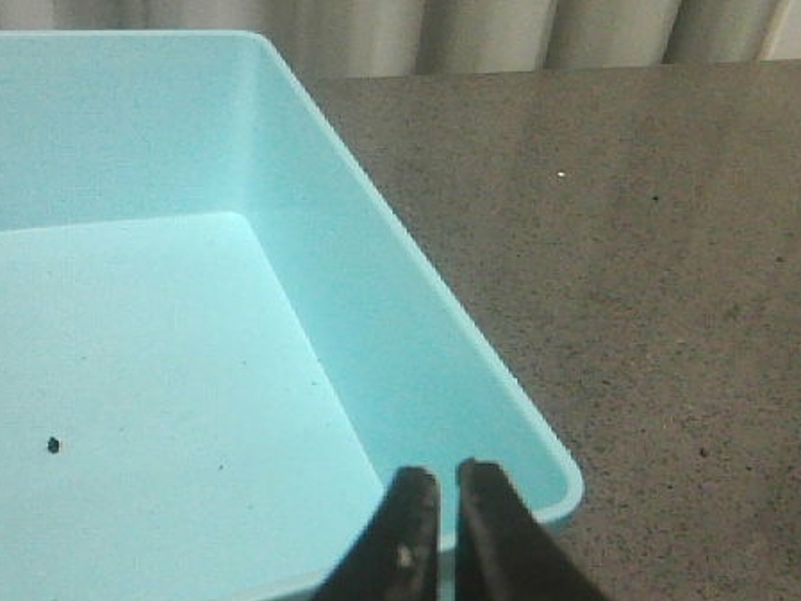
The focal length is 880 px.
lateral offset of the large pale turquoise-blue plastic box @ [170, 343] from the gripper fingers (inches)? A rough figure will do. left: 5
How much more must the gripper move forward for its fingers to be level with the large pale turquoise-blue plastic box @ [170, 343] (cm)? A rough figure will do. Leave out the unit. 26
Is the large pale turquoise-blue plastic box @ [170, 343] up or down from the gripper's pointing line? down
